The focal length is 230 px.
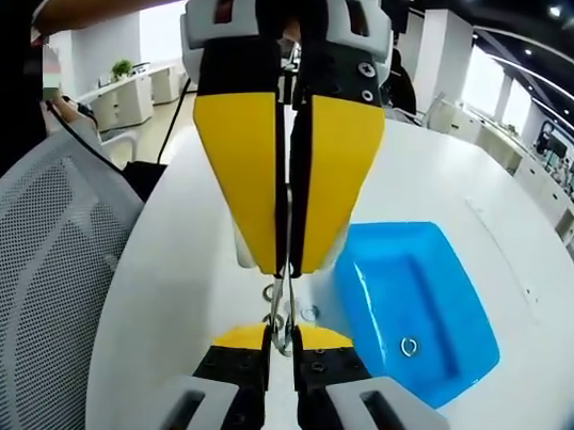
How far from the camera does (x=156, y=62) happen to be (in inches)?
119.60

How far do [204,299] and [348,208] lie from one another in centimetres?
17.4

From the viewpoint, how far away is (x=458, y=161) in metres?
0.511

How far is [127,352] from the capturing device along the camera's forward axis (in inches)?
5.12

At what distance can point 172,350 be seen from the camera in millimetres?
143

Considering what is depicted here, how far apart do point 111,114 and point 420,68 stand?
16.940 feet

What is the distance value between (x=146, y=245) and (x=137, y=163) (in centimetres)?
72.7

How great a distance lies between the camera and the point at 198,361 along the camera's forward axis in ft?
0.463

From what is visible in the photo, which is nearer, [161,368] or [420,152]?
[161,368]

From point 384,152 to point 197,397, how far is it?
515 mm

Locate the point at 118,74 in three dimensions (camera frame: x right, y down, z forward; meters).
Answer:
(-2.483, -2.138, 2.157)

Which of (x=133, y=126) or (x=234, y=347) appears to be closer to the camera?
(x=234, y=347)

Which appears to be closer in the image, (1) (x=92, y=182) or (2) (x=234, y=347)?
(2) (x=234, y=347)

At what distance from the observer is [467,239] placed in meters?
0.272

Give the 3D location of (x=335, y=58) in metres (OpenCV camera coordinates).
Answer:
(0.014, -0.045, 0.052)

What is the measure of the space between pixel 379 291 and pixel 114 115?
3.789 m

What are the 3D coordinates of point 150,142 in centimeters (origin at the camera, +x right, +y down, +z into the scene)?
(-147.2, -80.3, 204.7)

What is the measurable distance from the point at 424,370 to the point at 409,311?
65 mm

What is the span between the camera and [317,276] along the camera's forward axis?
0.214m

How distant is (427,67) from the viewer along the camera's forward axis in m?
2.749

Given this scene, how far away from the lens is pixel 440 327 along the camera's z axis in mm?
168

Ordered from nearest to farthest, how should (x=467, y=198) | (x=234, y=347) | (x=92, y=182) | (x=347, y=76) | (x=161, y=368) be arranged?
1. (x=347, y=76)
2. (x=234, y=347)
3. (x=161, y=368)
4. (x=92, y=182)
5. (x=467, y=198)

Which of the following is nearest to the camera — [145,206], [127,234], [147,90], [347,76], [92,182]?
[347,76]
